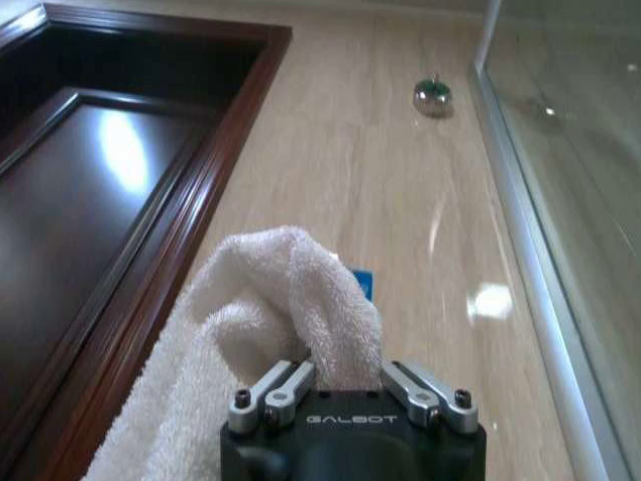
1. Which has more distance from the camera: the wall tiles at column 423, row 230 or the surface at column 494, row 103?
the surface at column 494, row 103
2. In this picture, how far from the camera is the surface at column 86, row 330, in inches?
about 22.1 in
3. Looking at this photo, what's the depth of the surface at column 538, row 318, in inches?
about 17.8 in
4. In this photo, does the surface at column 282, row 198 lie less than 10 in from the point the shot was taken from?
nope
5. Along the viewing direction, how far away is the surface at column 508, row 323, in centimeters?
about 45.8 cm
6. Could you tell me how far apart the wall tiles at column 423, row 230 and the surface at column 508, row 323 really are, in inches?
about 6.7 in
